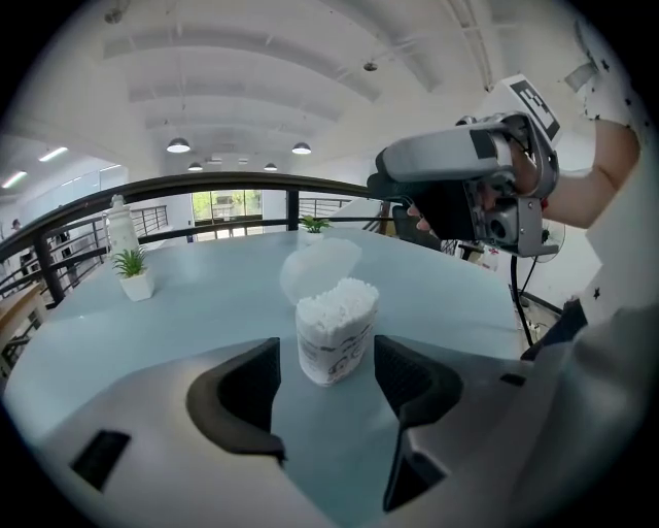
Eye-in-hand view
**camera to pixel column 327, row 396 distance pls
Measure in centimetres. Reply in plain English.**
Pixel column 327, row 396 is at a depth of 10.6 cm.

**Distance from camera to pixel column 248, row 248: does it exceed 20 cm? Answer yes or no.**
Yes.

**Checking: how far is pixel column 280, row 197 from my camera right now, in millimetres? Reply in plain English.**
From where the picture was taken, pixel column 280, row 197 is about 5515 mm away.

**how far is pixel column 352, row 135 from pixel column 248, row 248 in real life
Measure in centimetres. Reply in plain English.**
A string stretched from pixel column 248, row 248 to pixel column 352, row 135 would measure 492.6 cm.

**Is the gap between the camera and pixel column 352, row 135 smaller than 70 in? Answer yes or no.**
No.

